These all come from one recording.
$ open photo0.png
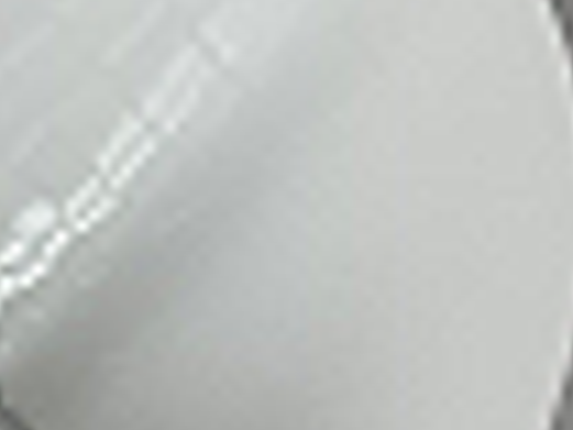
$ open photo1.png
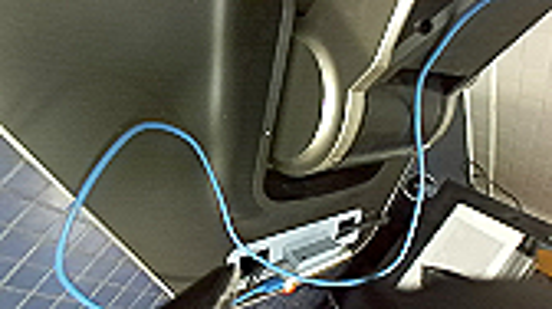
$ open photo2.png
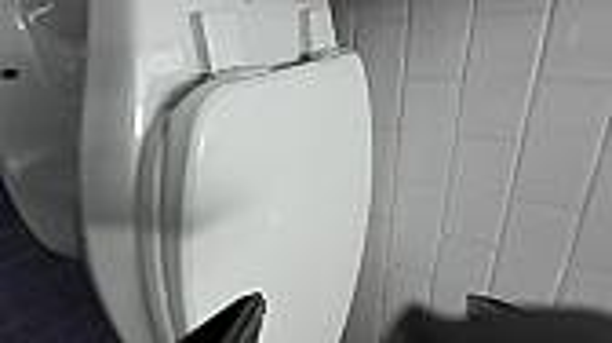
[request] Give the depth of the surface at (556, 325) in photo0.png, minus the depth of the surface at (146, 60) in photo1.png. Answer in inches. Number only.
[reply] 1.8
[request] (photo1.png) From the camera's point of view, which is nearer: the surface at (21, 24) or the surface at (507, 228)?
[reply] surface at (21, 24)
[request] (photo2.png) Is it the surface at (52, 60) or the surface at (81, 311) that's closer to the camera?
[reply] surface at (52, 60)
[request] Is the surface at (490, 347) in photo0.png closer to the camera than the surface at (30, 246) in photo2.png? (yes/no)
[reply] Yes
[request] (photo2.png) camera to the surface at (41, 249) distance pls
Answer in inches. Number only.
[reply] 20.9
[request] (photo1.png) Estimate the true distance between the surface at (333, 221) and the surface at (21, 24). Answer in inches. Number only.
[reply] 13.8
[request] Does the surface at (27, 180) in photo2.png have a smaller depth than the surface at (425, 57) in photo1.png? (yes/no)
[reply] No
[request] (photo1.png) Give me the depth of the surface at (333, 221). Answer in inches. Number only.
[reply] 15.3
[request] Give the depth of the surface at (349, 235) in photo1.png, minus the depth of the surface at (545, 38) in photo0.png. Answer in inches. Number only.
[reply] 6.0
